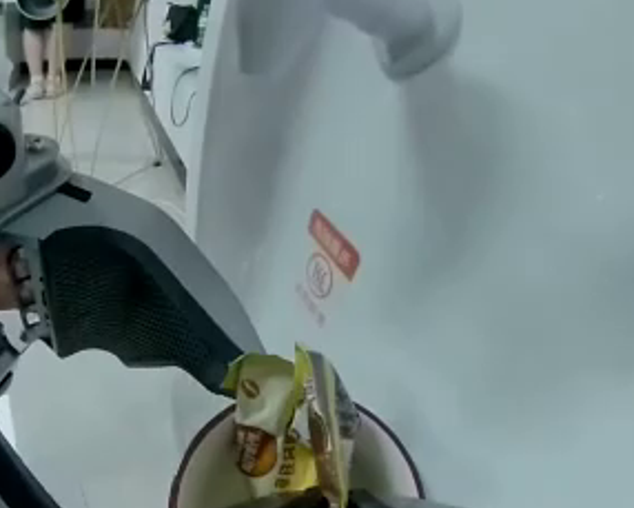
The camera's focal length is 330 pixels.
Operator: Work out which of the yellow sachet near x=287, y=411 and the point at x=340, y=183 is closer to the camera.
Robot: the yellow sachet near x=287, y=411
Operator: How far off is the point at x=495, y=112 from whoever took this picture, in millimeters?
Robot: ~79 mm
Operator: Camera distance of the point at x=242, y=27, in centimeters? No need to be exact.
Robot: ~13 cm
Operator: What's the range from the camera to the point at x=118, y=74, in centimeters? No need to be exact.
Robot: ~235 cm
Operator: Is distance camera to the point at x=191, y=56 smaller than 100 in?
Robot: yep
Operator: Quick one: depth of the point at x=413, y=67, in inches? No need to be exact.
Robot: ~4 in
